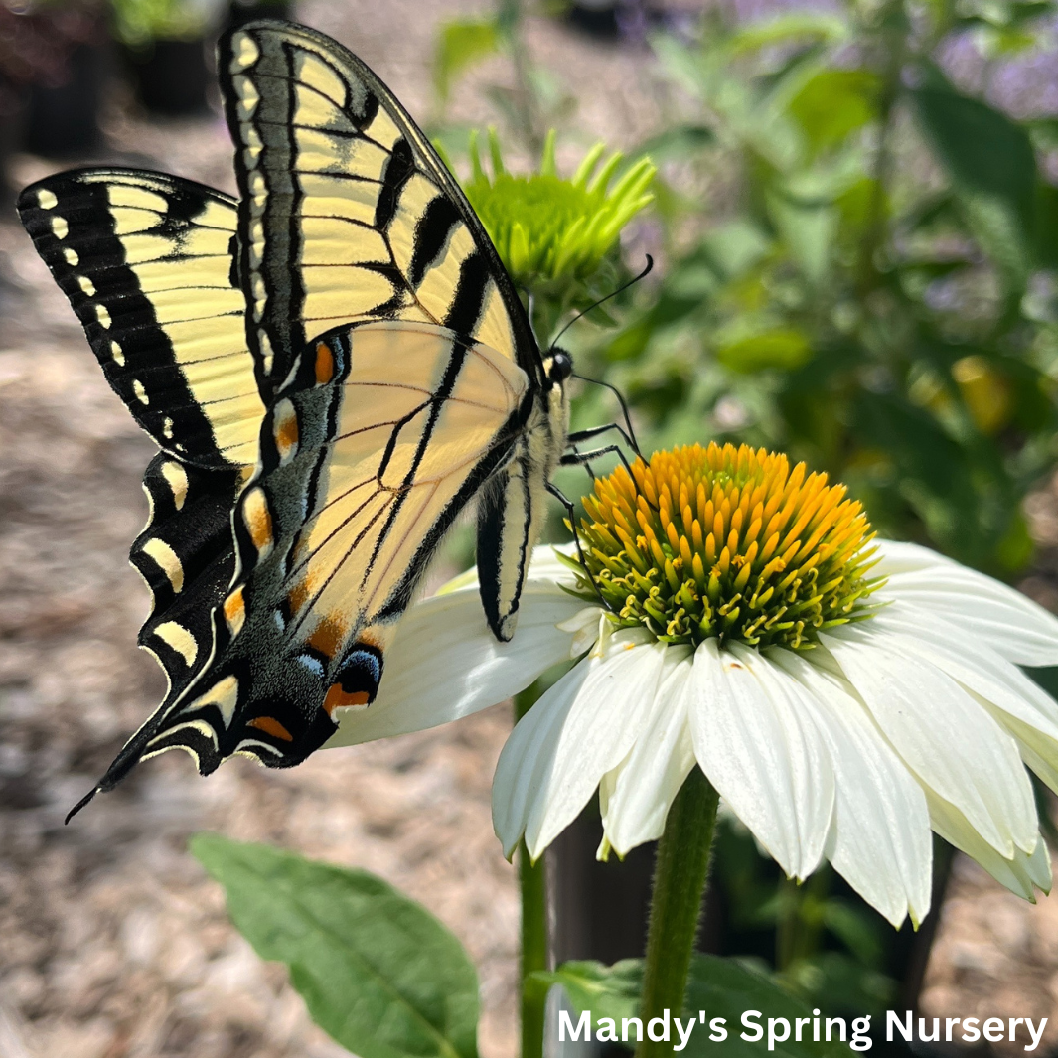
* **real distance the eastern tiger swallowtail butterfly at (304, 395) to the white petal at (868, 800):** 8.8 cm
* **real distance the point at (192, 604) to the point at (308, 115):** 6.9 cm
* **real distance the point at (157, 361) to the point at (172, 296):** 0.9 cm
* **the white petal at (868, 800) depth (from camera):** 17.7 cm
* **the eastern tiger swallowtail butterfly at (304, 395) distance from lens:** 20.9 cm
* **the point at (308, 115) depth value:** 20.4 cm
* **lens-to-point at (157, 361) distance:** 21.9 cm
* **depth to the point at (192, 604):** 22.6 cm
